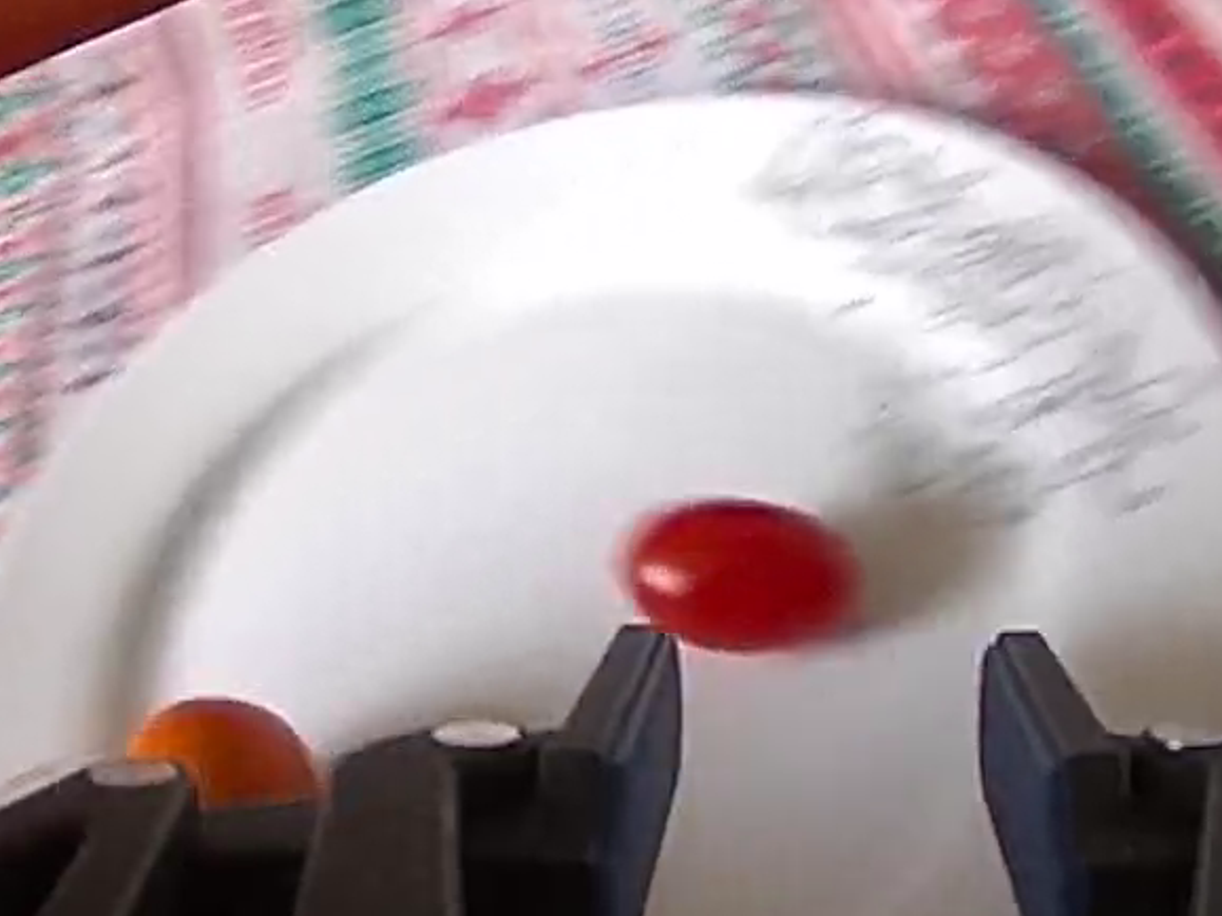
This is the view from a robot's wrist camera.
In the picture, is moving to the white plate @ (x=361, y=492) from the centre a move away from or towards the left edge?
Towards
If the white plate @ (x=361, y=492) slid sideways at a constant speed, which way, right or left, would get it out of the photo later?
Right
